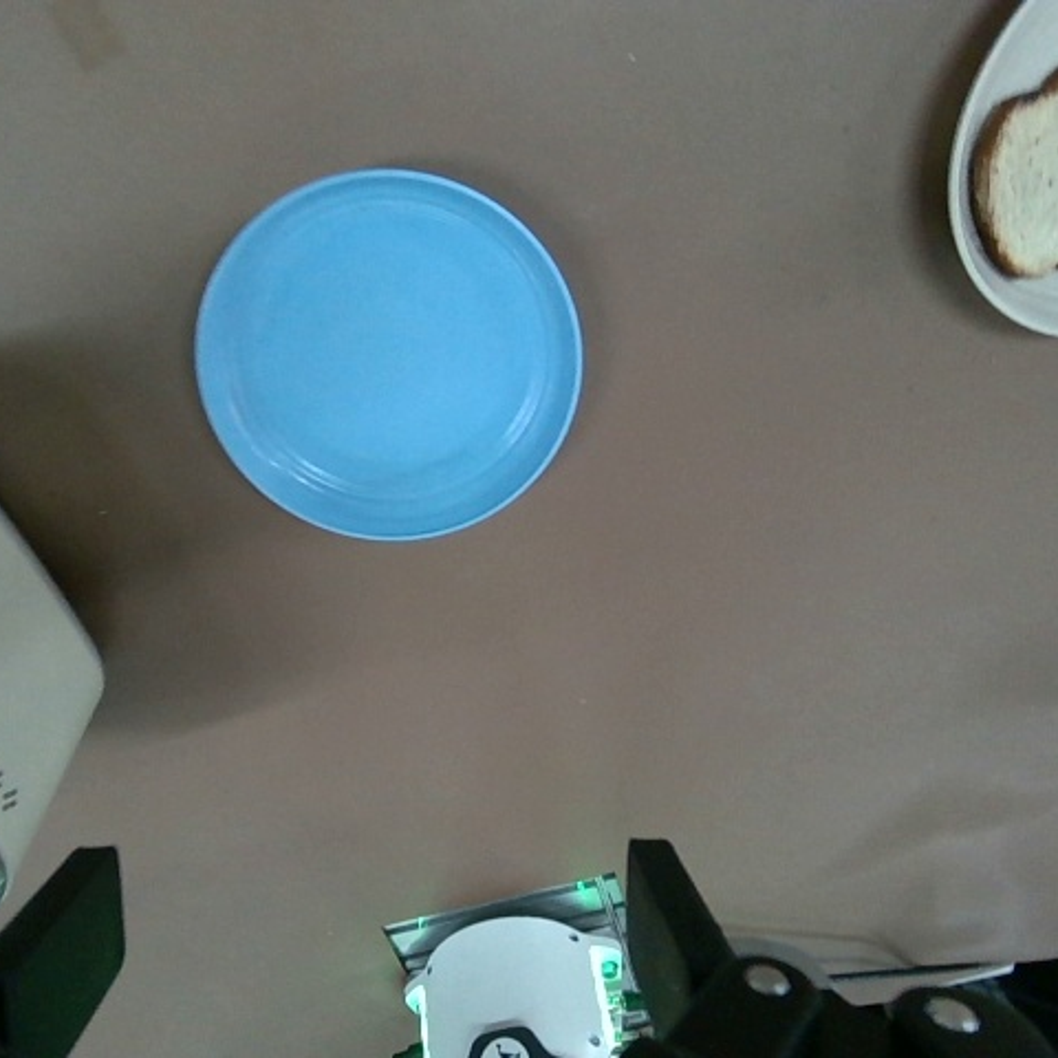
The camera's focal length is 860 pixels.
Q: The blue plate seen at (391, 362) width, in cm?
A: 19.8 cm
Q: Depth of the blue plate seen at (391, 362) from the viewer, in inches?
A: 17.9 in
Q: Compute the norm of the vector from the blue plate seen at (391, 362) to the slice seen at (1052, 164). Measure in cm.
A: 33.6 cm
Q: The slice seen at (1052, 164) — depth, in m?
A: 0.409 m
